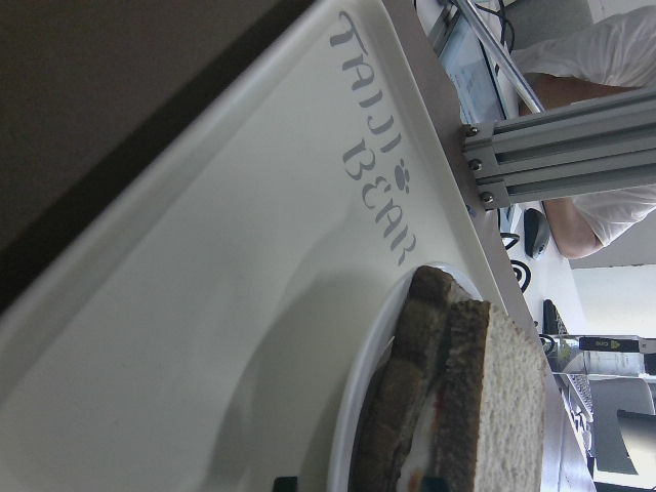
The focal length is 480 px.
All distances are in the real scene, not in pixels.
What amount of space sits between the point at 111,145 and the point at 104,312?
4.7 centimetres

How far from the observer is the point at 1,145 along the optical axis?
11.1 cm

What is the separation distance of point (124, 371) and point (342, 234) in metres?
0.12

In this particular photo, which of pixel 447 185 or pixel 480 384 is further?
pixel 447 185

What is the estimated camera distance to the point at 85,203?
0.13m

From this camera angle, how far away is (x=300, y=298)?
0.20 meters

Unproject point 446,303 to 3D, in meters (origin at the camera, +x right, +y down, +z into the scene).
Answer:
(0.049, 0.023, 0.197)

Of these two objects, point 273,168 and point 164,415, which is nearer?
point 164,415

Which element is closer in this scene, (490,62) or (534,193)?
(534,193)

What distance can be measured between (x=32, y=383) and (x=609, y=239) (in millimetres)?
1340

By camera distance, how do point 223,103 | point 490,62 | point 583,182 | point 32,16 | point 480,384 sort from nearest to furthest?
point 32,16 < point 223,103 < point 480,384 < point 583,182 < point 490,62

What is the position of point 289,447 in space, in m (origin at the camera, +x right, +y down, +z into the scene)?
(-0.015, 0.075, 0.181)

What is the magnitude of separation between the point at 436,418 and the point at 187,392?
9.3 cm

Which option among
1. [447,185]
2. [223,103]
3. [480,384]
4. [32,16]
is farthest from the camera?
[447,185]

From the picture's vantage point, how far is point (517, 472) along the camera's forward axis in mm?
209

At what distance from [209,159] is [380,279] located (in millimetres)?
121

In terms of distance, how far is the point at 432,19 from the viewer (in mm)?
642

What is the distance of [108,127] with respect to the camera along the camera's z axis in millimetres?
133

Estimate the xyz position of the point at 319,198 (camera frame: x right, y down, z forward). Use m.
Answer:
(-0.004, -0.022, 0.212)

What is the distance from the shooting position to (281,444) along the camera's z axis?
177mm

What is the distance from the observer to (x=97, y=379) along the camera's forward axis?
12.3 centimetres

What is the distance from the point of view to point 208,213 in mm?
159

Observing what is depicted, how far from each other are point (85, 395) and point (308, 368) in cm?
9.2
